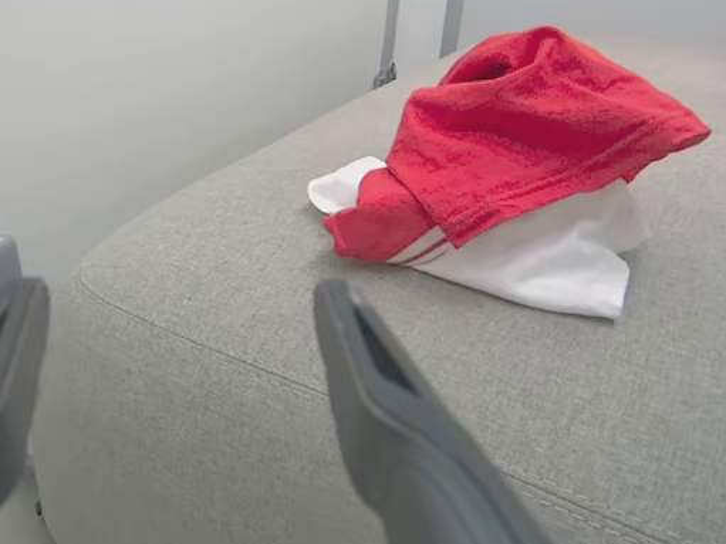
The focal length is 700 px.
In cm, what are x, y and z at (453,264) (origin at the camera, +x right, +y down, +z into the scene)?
(4.9, -0.4, 41.4)

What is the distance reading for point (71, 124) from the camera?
0.738m

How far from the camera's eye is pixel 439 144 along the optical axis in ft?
1.350

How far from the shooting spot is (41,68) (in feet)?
2.212

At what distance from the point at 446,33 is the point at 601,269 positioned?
1.087m

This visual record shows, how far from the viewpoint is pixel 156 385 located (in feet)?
1.316

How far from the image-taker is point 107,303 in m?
0.434

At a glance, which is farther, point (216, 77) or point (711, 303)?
point (216, 77)

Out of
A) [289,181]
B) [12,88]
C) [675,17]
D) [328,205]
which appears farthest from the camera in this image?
[675,17]

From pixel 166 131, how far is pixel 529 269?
2.112 ft

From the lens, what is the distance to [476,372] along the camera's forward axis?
0.366 m

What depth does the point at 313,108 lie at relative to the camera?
130.5 cm

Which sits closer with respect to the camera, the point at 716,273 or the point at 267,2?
the point at 716,273

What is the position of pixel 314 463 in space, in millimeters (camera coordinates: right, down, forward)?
(-25, 98, 361)

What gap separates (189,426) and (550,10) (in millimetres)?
1120

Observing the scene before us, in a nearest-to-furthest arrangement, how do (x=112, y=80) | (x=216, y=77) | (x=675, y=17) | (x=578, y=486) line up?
(x=578, y=486) < (x=112, y=80) < (x=216, y=77) < (x=675, y=17)

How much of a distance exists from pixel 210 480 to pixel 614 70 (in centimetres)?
30.7

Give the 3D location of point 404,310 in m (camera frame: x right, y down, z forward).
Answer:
(0.021, 0.021, 0.402)

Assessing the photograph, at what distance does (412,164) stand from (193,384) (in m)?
0.179

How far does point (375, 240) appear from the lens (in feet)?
1.348

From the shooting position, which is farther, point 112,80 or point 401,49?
point 401,49

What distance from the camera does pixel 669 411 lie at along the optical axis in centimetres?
35.0

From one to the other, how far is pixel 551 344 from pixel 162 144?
26.51 inches
